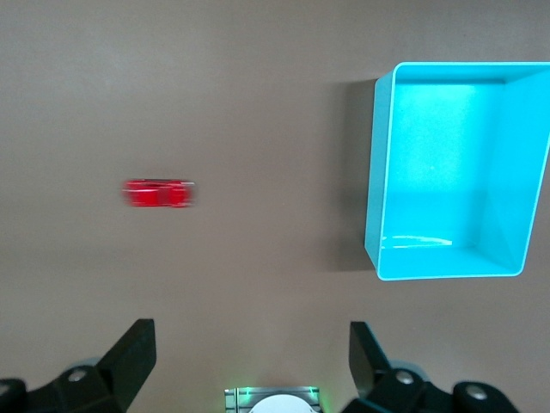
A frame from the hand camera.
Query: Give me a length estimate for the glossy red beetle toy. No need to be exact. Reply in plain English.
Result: Looks like 0.11 m.
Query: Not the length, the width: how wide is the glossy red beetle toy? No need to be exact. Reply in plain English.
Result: About 0.04 m across.
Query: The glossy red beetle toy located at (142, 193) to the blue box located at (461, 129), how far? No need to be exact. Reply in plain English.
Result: Approximately 0.53 m.
